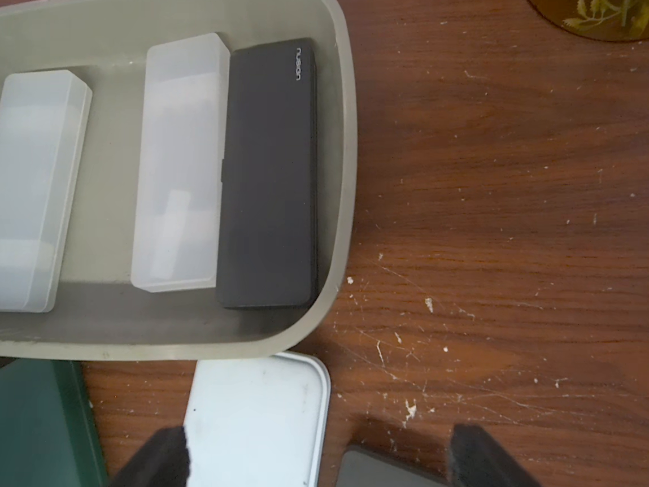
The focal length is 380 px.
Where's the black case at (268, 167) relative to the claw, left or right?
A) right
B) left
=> B
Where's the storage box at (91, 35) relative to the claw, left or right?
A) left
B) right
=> A
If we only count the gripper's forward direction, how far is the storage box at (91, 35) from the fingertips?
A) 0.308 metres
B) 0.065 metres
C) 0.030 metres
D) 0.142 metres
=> A
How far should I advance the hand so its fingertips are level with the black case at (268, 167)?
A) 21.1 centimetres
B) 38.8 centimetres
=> A
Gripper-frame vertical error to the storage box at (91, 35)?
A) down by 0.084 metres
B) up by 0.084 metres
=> B
